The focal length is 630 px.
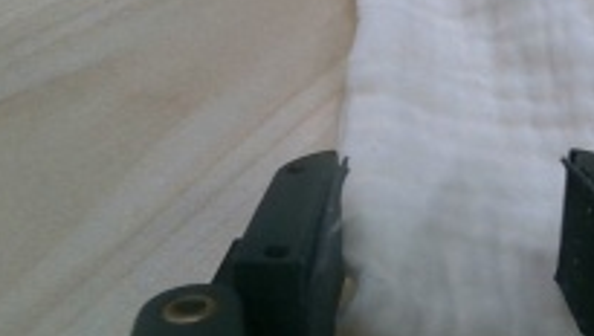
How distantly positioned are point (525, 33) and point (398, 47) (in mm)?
26

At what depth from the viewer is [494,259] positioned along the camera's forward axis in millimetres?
94

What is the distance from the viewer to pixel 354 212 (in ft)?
0.314

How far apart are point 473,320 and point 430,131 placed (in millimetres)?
35

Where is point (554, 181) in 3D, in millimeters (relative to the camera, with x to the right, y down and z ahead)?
(45, 2, 105)

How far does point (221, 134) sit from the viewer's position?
13.2 cm

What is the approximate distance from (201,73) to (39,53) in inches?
1.28

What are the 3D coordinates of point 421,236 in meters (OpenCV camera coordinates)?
(0.019, 0.010, 0.095)

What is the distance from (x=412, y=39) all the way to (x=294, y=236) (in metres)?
0.064

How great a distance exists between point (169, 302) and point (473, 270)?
0.046 meters

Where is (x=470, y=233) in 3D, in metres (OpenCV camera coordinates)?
(0.027, 0.010, 0.096)

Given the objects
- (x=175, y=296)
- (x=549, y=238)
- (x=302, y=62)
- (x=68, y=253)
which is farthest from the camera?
(x=302, y=62)

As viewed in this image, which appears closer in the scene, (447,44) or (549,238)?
(549,238)

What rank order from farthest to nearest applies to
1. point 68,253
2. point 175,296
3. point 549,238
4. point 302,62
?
point 302,62 > point 68,253 > point 549,238 > point 175,296

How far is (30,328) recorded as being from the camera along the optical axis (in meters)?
0.113

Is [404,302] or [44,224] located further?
[44,224]

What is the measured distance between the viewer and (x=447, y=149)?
106 mm

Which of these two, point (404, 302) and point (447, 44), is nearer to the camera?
point (404, 302)

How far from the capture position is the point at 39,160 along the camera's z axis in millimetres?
127

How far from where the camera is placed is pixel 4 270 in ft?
0.384

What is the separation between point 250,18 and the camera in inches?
5.77

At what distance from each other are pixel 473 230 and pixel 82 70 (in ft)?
0.286

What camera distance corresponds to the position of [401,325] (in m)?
0.089
